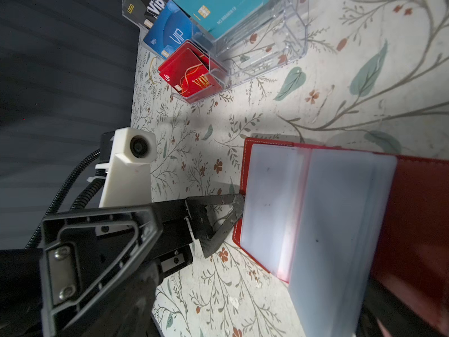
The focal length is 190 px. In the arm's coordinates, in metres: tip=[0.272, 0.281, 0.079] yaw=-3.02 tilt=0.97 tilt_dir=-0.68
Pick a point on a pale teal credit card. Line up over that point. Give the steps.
Pale teal credit card: pixel (217, 14)
Where the gripper would land: (299, 252)
Offset right in the image ≈ -0.059 m
Offset up in the image ≈ 0.194 m
Image right, in the arm's axes = (cos(yaw), sin(yaw)) = (cos(-3.02), sin(-3.02)) = (-0.993, -0.121)
Image up, in the arm's axes = (-sin(yaw), cos(yaw)) = (0.121, -0.993)
Move = offset right · image right + offset up · image up = -0.059 · (-0.993, -0.121) + 0.194 · (0.121, -0.993) = (0.082, -0.186) m
Goal = tip + move = (0.272, 0.281) + (0.082, -0.186) = (0.354, 0.095) m
Distance to move = √(0.082² + (-0.186)²) = 0.203 m
Lined up before the move (within 0.02 m)? 0.203 ≥ 0.02, so no
